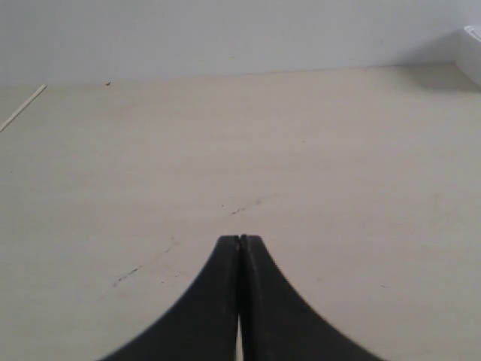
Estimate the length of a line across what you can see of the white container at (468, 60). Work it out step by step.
Real size ≈ 7.9 cm
Opposite edges: (468, 26), (468, 76)
Size in pixels = 76 - 26 = 50 px
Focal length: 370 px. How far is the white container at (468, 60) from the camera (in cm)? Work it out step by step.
Depth = focal length × real size / size in pixels = 370 × 7.9 / 50 = 58.5 cm
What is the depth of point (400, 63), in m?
0.656
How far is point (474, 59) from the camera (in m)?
0.568
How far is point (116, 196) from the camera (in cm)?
41.8
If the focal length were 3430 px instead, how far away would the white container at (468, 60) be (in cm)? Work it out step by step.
Depth = focal length × real size / size in pixels = 3430 × 7.9 / 50 = 541.9 cm
